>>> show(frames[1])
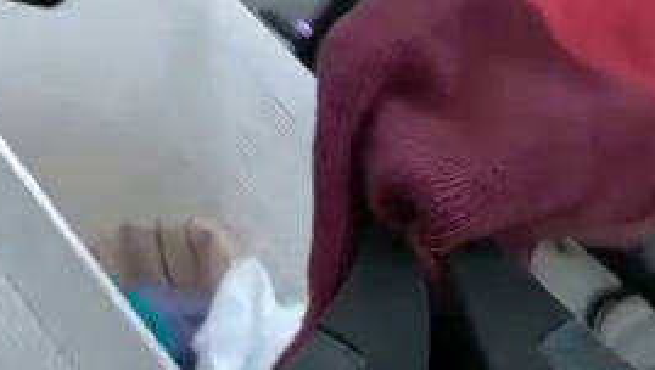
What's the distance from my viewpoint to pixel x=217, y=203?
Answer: Estimated at 20.3 in.
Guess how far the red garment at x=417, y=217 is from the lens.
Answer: Roughly 4.0 in.
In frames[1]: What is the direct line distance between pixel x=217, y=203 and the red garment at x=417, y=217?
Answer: roughly 16.6 in
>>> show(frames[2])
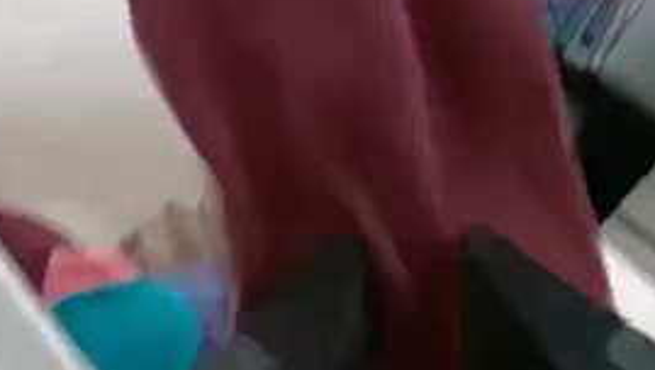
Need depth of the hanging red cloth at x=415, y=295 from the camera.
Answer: I'd say 3.9 in.
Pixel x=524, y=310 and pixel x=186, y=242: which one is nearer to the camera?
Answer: It looks like pixel x=524, y=310 is nearer.
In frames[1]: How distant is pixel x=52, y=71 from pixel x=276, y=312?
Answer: approx 7.8 in
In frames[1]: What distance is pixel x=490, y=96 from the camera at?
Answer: 4.3 in, roughly.
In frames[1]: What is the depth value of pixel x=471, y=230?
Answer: Somewhere near 3.9 in.
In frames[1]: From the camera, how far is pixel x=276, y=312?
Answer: It's 15.1 in away.
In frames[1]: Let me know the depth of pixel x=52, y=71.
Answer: Around 17.9 in.
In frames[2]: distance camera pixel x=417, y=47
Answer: Maybe 4.4 in.
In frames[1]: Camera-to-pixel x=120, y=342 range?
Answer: Maybe 7.7 in.
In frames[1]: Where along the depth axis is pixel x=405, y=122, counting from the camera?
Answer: 4.2 in.
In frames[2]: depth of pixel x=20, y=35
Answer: Around 15.7 in.
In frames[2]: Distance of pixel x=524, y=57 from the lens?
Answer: 4.4 in or so.
